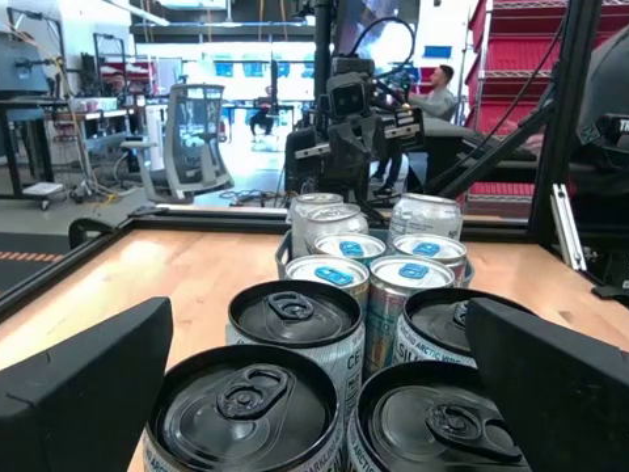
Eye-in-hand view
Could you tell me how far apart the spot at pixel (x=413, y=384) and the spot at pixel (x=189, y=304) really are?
roughly 46.7 centimetres
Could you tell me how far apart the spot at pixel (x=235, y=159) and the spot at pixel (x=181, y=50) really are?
roughly 164.7 centimetres
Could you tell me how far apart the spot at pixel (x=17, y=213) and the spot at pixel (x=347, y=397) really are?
roughly 438.9 centimetres
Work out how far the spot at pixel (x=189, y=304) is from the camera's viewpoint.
roughly 56.4 centimetres
